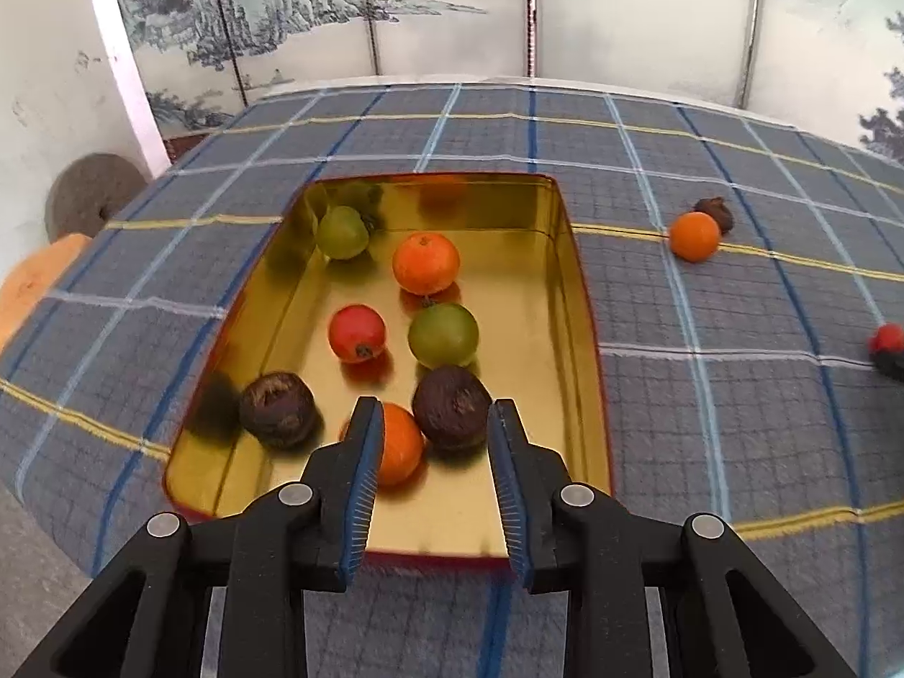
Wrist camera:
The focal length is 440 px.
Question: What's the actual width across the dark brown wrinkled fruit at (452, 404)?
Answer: ~3.5 centimeters

